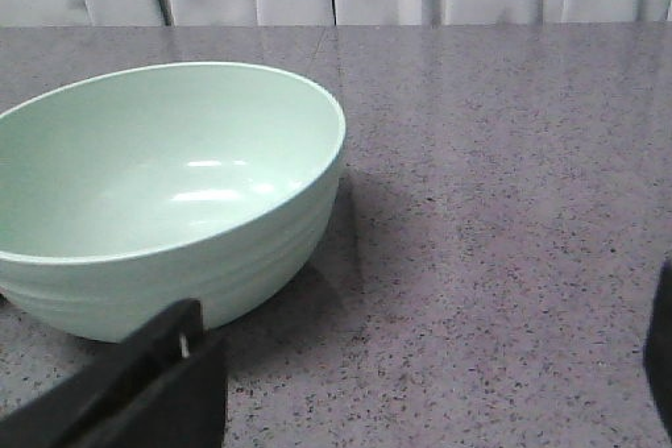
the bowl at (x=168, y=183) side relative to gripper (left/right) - left
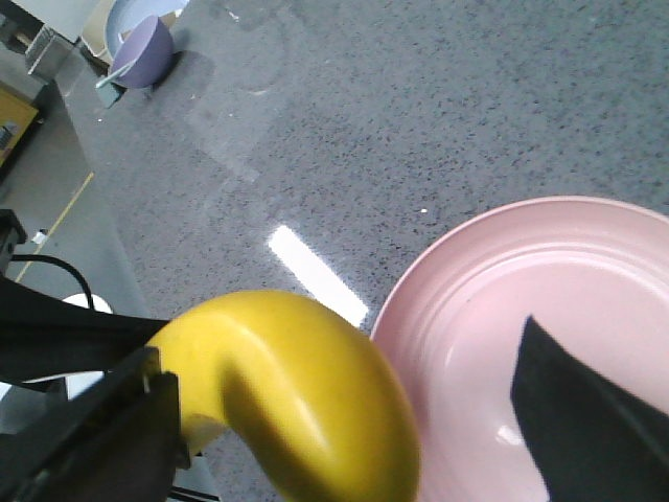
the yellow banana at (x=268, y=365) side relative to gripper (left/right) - left
